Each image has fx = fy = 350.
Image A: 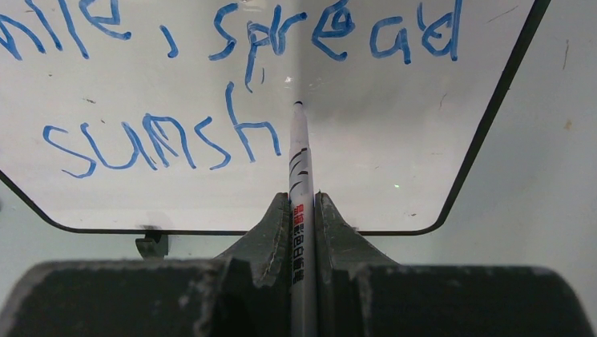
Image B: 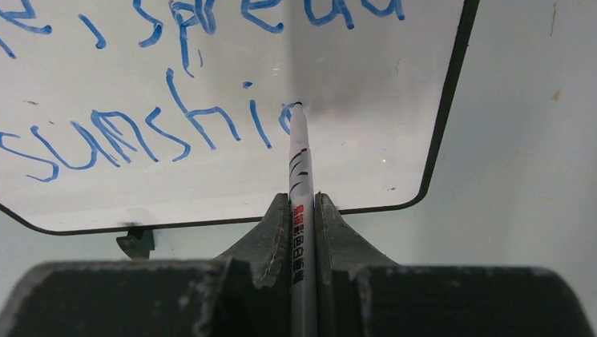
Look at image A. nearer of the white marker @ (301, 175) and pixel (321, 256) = pixel (321, 256)
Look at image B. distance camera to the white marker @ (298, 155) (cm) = 14
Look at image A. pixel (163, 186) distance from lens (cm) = 23
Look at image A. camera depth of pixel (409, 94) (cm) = 17
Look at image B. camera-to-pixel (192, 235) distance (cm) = 29
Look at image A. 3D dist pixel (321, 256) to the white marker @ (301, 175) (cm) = 5
